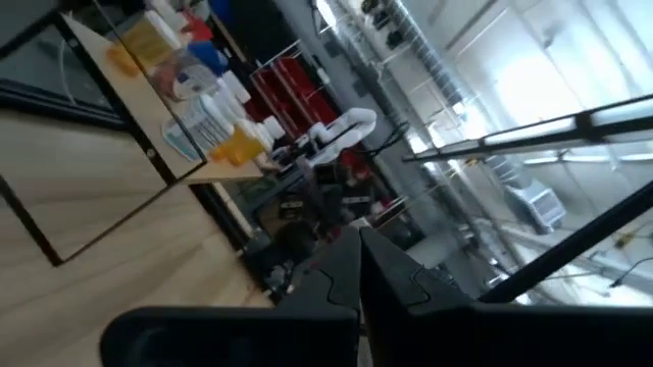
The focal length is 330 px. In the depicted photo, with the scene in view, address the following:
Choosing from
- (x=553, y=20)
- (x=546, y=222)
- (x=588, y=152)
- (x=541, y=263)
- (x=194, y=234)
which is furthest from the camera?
(x=546, y=222)

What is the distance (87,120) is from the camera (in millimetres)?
507

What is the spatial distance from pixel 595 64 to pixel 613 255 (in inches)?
76.04

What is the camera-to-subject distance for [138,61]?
0.354m

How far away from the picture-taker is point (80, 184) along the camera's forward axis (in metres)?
0.419

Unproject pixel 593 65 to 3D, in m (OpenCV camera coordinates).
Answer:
(2.054, -0.940, 2.537)

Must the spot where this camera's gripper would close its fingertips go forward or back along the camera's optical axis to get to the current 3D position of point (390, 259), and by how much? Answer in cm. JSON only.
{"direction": "back", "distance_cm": 3.0}

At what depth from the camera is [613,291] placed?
3355 mm

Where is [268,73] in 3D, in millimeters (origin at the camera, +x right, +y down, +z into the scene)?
(-837, -1578, 4612)

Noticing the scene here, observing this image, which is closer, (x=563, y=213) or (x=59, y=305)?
(x=59, y=305)

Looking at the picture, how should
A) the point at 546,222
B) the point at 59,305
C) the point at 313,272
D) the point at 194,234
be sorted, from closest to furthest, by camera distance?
the point at 313,272
the point at 59,305
the point at 194,234
the point at 546,222

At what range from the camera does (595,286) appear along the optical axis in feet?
11.741

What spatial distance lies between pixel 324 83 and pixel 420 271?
4.831m

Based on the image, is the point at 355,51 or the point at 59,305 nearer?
the point at 59,305

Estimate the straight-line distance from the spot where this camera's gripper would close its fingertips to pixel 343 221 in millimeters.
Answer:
494

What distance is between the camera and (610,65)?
2.415 metres

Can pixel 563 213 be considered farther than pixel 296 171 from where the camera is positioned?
Yes

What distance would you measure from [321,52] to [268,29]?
81.1cm

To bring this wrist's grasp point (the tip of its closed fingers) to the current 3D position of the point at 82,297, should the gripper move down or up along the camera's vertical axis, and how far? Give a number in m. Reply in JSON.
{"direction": "down", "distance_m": 0.091}

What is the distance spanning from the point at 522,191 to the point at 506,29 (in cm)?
180.5

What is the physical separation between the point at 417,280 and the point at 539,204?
173.11 inches

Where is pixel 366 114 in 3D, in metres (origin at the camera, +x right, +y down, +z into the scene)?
(0.279, -0.529, 2.427)

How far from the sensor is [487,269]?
5.035 metres

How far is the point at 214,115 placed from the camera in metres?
0.350

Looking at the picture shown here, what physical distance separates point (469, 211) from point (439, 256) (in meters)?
0.824

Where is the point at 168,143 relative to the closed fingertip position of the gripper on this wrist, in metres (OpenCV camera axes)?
(-0.180, -0.065, 0.239)

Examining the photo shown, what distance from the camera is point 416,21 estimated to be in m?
3.915
